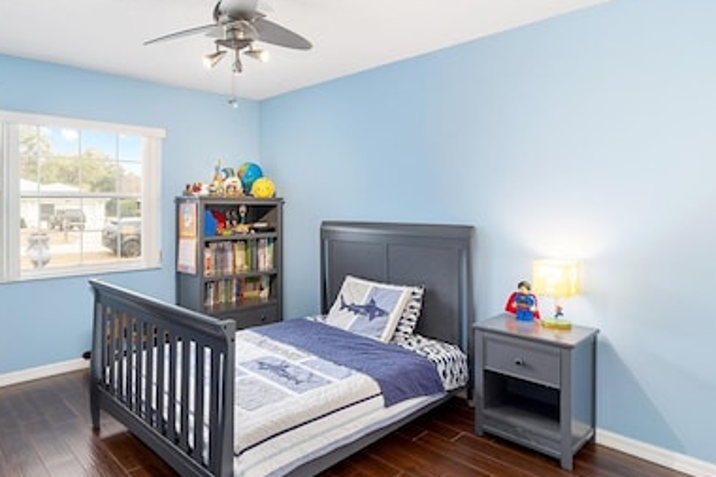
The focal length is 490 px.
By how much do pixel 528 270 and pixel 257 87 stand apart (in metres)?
2.99

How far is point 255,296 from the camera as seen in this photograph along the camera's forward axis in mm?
4771

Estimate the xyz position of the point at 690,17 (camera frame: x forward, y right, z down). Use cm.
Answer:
(265, 170, -116)

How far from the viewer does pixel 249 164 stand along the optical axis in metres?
4.89

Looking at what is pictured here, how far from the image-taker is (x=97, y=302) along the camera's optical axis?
3.04m

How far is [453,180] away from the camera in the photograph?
12.1 feet

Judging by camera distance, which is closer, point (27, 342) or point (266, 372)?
point (266, 372)

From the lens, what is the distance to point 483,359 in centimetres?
308

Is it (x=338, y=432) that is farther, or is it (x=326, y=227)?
(x=326, y=227)

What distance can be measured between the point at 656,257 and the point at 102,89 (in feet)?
13.8

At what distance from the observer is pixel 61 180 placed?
3815 millimetres

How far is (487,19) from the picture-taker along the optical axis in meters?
3.08

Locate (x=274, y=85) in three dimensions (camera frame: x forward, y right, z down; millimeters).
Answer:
(4554, -833, -1489)

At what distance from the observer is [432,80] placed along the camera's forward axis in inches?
147

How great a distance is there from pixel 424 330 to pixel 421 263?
51 centimetres

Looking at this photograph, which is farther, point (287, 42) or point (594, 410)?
point (594, 410)

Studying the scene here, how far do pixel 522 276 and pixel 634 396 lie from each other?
34.6 inches

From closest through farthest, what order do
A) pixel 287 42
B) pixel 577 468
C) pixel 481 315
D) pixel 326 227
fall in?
pixel 287 42, pixel 577 468, pixel 481 315, pixel 326 227

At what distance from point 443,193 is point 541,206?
28.6 inches

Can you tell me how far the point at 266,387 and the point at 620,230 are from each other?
218 cm

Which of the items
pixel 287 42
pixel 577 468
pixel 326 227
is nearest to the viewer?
pixel 287 42

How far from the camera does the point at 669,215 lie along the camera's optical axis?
9.14 feet

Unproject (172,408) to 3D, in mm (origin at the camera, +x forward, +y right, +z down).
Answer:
(2352, -922, 824)
